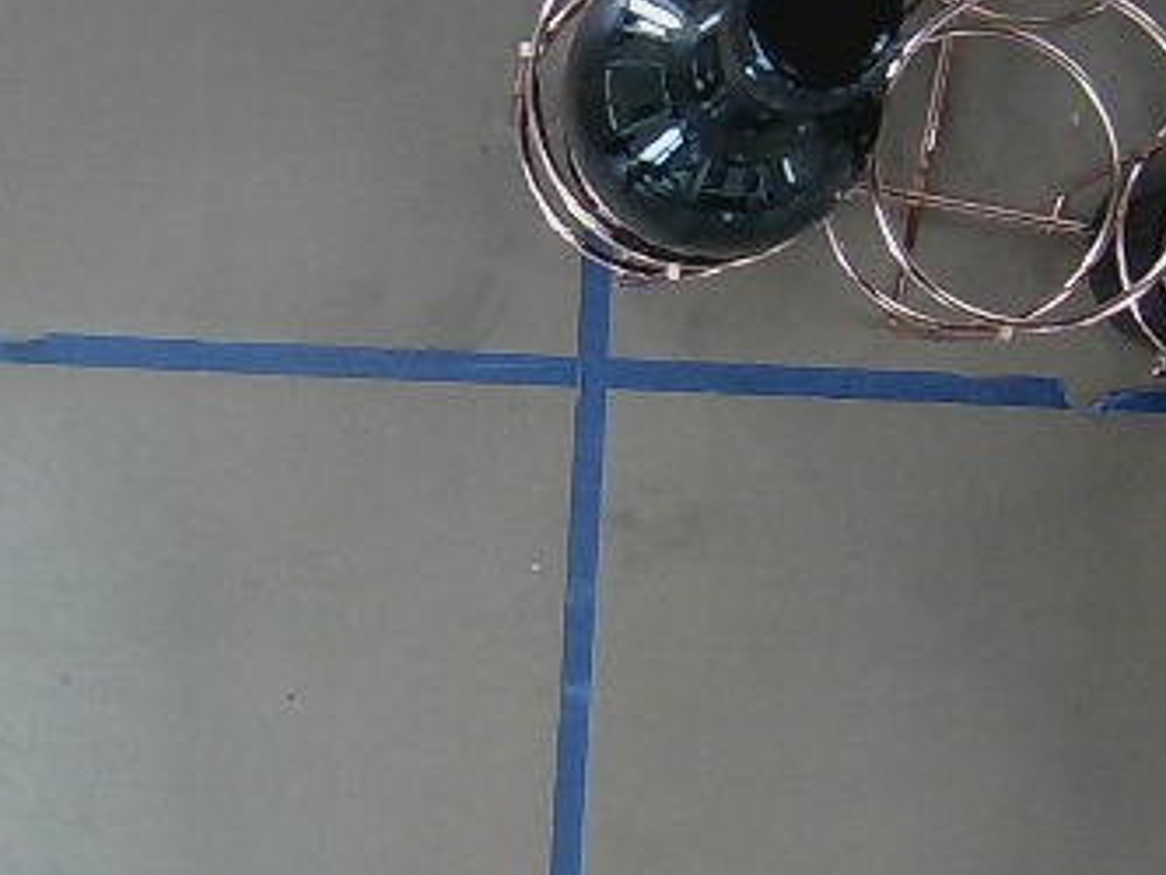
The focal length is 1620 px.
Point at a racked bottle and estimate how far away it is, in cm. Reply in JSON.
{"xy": [726, 64], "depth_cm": 27.9}
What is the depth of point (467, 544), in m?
0.523
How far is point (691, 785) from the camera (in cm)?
53.3
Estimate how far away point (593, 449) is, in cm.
52.0
